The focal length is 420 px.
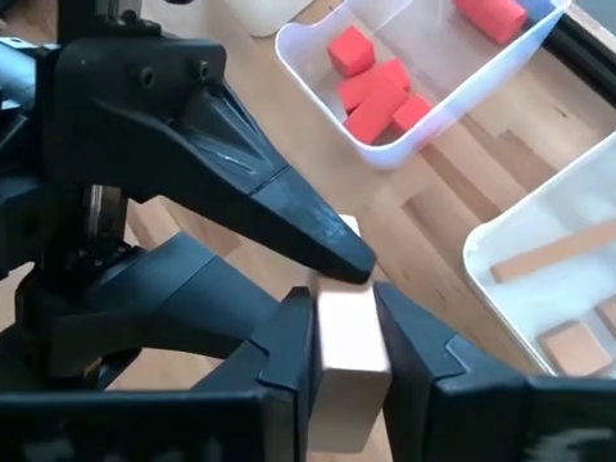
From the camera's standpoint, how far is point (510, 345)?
33.4cm

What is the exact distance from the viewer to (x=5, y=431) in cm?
3.6

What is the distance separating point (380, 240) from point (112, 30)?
0.946ft

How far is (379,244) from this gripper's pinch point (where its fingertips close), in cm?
26.5

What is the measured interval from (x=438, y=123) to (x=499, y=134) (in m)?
0.07

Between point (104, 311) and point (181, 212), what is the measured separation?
30.1 cm

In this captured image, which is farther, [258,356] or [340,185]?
[340,185]

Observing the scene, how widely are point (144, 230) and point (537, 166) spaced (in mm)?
367

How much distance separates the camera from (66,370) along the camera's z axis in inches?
5.04

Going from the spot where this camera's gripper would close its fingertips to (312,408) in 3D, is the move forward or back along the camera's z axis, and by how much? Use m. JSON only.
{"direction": "back", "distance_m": 0.028}

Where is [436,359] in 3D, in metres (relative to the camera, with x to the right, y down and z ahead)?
(0.021, 0.021, 0.067)

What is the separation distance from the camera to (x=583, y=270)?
1.078ft

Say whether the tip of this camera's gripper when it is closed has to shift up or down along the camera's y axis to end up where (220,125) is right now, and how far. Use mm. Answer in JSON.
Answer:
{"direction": "up", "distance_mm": 50}

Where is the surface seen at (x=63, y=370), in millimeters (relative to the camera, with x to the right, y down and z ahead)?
(-77, 44, 128)

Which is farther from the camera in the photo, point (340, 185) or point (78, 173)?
point (340, 185)

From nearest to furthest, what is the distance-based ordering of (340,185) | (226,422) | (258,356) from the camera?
(226,422)
(258,356)
(340,185)

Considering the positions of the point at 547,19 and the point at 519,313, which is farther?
the point at 519,313

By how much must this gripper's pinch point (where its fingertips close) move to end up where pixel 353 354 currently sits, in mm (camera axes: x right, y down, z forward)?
(0, 5, -29)

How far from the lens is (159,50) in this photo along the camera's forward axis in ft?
0.38

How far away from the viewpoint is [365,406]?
0.268ft

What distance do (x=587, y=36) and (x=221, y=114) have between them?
0.37m

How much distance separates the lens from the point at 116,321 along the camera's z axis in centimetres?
12.2

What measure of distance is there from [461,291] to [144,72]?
12.11 inches

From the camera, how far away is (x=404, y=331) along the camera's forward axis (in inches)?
3.05

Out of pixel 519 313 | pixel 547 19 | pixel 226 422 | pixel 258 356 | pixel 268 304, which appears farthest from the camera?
pixel 519 313

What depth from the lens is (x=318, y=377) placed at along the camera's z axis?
0.08 meters

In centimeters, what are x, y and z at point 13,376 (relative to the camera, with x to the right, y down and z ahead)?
(-9.5, 4.7, 13.1)
